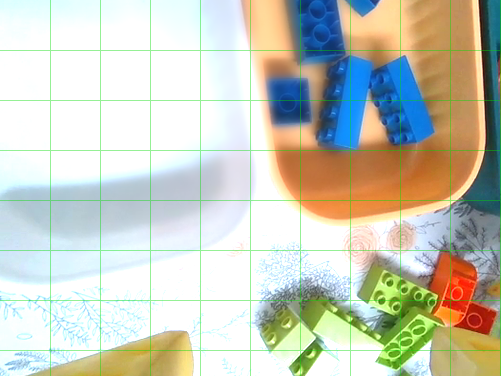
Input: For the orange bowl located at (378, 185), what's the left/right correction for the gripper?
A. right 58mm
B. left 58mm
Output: A
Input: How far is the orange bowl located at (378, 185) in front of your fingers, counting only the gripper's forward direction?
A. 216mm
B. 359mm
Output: A
